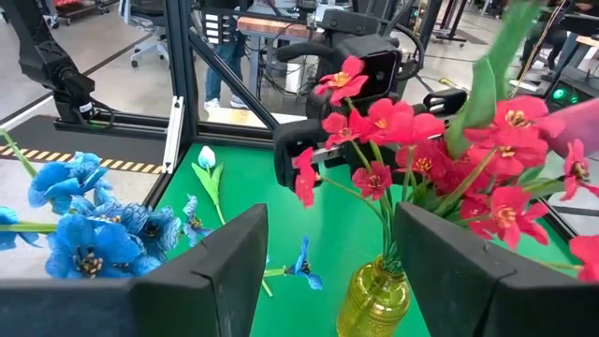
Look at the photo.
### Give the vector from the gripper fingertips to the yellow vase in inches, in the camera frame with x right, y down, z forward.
(2.6, 4.8, 7.6)

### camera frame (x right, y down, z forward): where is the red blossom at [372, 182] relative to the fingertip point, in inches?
(1.6, -0.3, 4.0)

